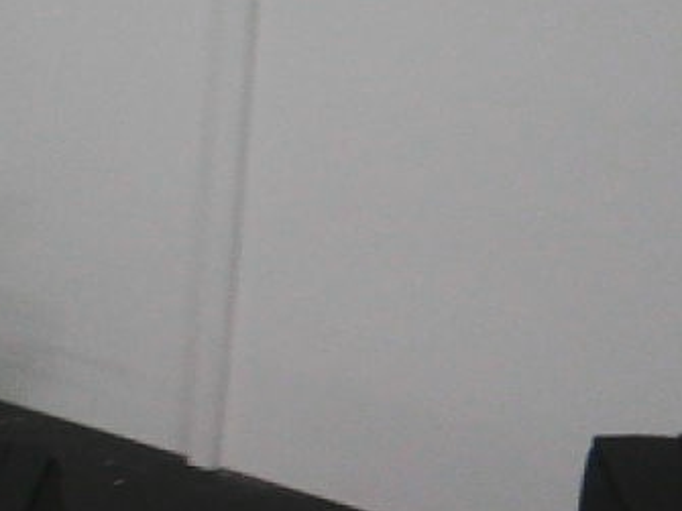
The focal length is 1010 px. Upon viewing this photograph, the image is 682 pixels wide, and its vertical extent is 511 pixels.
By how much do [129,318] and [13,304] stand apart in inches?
5.17

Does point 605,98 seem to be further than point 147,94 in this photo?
No

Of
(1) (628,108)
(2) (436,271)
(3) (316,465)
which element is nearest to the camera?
(1) (628,108)

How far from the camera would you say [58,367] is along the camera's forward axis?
978 mm

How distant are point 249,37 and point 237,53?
0.058ft

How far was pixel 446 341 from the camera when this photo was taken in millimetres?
832

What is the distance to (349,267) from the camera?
2.802 feet

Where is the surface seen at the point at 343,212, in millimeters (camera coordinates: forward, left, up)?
(848, -2, 36)

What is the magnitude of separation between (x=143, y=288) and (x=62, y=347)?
11.4 centimetres

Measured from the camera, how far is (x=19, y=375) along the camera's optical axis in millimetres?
997

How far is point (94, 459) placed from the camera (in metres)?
0.905

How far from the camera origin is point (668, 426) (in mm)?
756

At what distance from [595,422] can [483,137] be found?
24.0cm

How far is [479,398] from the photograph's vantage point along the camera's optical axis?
830 mm

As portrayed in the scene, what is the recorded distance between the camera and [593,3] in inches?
29.63

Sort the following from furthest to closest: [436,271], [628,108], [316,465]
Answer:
[316,465]
[436,271]
[628,108]

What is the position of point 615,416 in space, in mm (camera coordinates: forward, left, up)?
(791, -214, -126)

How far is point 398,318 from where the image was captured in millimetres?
845

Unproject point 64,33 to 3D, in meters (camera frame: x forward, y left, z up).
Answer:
(0.917, 0.254, 0.204)

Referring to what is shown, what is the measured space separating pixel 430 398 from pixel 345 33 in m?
0.312

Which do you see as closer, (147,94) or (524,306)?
(524,306)

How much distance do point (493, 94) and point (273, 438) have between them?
1.190 feet

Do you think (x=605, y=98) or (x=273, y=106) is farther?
(x=273, y=106)
